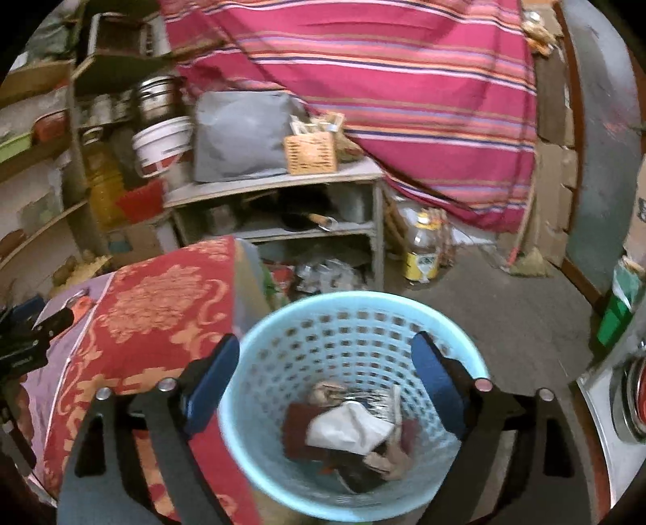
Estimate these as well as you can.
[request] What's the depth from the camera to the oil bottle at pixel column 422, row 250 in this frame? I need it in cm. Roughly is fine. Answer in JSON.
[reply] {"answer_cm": 99}
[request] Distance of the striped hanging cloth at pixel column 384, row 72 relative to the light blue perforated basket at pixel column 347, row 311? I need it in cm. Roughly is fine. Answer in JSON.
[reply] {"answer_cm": 101}
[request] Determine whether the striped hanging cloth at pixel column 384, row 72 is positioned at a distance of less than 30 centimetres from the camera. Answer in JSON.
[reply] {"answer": false}
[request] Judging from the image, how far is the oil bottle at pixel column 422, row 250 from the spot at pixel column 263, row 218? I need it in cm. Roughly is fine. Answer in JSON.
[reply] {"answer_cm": 68}
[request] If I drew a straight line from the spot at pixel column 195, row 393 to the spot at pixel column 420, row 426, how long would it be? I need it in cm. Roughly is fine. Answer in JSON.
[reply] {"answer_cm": 32}
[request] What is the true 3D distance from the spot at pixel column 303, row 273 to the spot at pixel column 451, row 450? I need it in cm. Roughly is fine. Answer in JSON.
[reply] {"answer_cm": 86}
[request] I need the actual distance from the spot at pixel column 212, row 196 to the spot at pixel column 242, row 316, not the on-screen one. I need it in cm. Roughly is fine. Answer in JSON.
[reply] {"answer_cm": 55}
